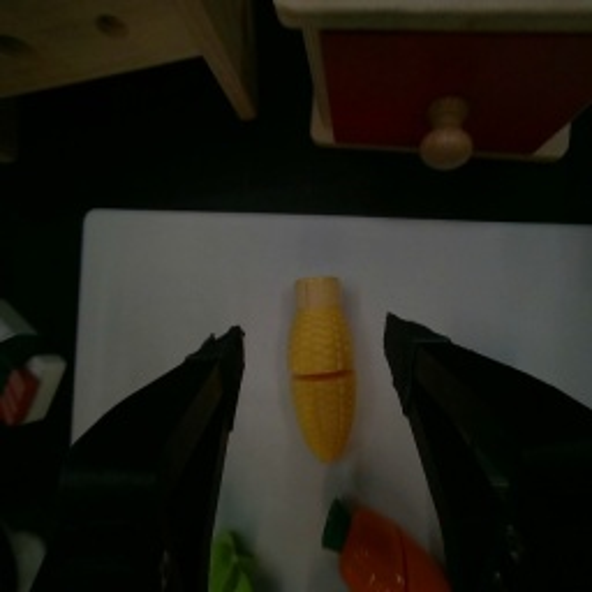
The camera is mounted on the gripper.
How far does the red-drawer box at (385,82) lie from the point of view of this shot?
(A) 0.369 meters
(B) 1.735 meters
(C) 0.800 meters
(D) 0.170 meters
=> D
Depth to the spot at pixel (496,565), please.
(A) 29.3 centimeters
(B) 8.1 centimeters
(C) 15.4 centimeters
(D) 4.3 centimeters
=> B
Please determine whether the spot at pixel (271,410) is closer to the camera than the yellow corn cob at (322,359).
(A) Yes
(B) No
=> B
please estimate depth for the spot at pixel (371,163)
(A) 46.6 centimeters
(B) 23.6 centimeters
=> B
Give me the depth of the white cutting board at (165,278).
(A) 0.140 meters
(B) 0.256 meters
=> B
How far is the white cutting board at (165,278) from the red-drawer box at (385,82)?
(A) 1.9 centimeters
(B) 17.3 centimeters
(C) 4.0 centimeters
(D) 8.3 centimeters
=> B
